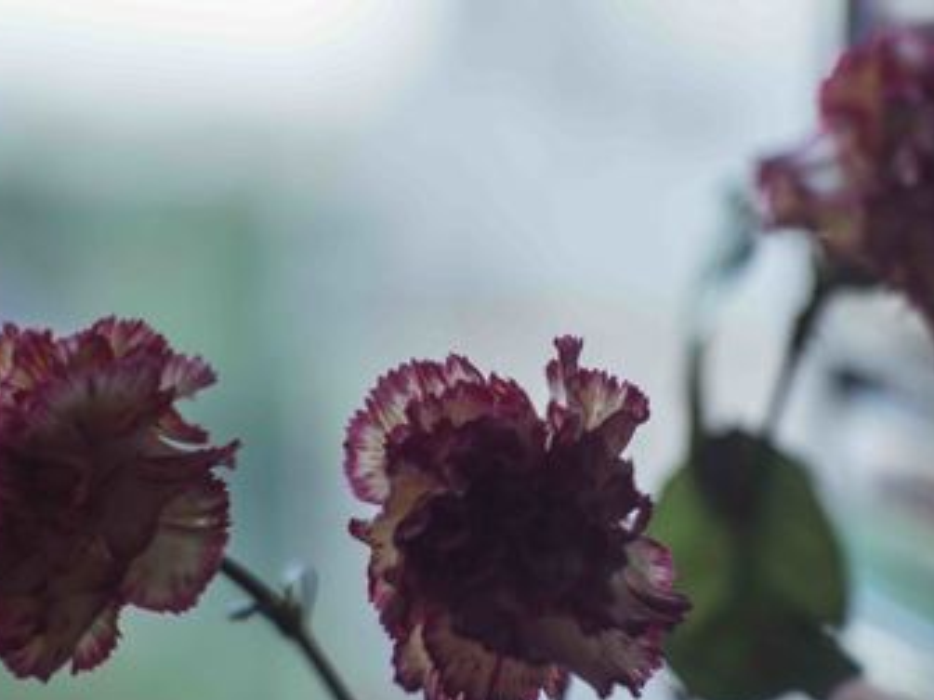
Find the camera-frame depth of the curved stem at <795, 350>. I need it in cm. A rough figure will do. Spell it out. fifty-four centimetres
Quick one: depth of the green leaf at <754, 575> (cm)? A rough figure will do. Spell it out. fifty-three centimetres
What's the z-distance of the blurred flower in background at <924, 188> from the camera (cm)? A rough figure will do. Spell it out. fifty-two centimetres
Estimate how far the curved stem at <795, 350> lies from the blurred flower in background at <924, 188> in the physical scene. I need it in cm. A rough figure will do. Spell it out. four centimetres
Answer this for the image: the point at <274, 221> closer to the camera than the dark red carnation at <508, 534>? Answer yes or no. no
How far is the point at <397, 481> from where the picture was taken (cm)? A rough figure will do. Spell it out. forty-three centimetres
